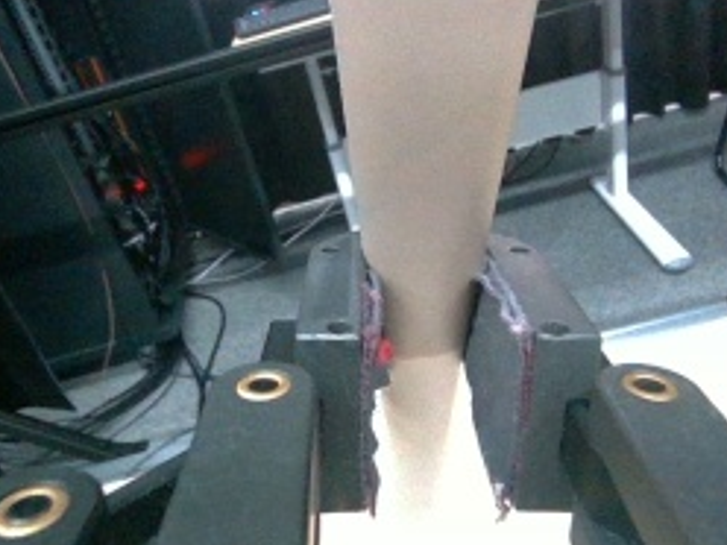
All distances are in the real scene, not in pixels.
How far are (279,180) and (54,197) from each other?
0.756m

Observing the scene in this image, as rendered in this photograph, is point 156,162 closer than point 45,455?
No

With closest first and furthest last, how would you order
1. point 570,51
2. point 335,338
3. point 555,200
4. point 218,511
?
point 218,511 → point 335,338 → point 570,51 → point 555,200

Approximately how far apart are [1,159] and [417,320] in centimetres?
144.9

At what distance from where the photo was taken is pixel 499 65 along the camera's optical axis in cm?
6.7

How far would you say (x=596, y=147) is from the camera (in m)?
1.972

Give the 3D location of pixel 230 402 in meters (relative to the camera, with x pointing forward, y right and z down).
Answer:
(0.069, -0.015, 0.014)

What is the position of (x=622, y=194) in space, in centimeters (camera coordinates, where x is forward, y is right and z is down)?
(166.9, 68.1, -20.4)

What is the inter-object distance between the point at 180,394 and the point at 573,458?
150.2 centimetres

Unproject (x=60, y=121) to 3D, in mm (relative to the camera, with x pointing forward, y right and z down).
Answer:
(976, -469, -234)

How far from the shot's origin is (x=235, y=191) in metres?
1.732

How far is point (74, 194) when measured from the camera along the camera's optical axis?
136.2 centimetres

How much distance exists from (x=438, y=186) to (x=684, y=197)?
1.785 metres

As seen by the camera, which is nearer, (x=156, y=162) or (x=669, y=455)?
(x=669, y=455)

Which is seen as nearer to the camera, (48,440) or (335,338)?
(335,338)

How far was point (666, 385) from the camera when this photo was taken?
2.83 inches

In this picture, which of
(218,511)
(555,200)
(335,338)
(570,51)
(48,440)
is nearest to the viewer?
(218,511)

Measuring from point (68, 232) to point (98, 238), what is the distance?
0.205ft

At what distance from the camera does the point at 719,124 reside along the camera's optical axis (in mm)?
1915

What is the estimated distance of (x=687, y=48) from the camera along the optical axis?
6.241 feet

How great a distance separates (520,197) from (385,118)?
183.2 centimetres

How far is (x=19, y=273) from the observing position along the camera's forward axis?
4.731ft

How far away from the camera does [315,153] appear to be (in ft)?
6.392
